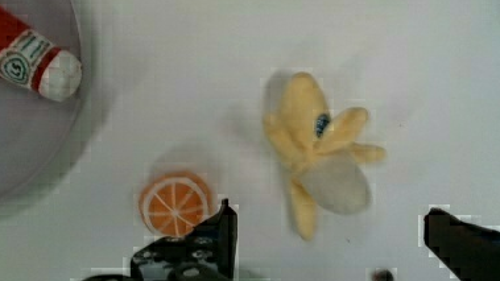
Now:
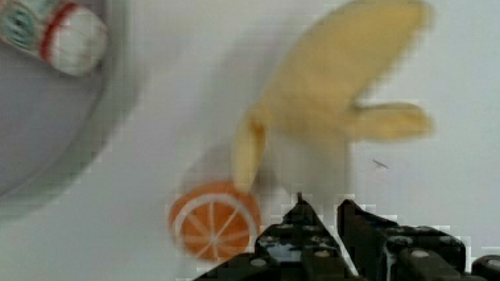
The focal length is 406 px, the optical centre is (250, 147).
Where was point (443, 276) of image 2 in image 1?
on the gripper
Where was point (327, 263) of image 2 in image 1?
on the gripper
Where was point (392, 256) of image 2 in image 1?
on the gripper
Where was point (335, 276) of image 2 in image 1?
on the gripper
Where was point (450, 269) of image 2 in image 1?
on the gripper
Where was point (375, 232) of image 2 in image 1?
on the gripper
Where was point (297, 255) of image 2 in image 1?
on the gripper
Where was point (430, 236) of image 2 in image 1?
on the gripper
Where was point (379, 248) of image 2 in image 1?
on the gripper
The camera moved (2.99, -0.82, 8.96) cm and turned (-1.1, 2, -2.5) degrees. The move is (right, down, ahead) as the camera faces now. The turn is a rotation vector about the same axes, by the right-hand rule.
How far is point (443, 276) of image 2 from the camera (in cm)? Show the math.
Match in image 1: it moves with the camera, so can't triangulate
Depth by eye ≈ 10.0 cm
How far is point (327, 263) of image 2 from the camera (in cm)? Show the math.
Match in image 1: it moves with the camera, so can't triangulate
Depth by eye ≈ 10.3 cm
